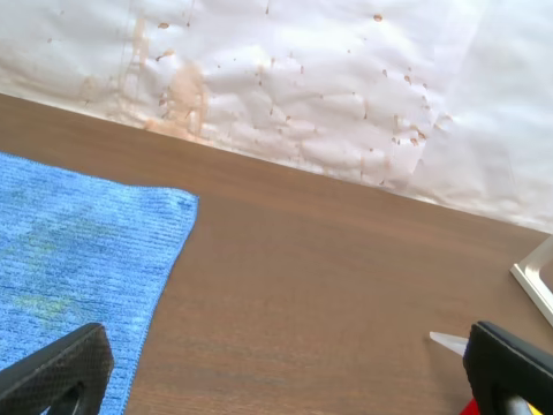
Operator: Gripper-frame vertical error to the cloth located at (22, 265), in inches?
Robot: down by 4
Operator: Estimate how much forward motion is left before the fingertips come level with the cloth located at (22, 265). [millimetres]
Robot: 168
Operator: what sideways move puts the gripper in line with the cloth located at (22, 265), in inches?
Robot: left by 9
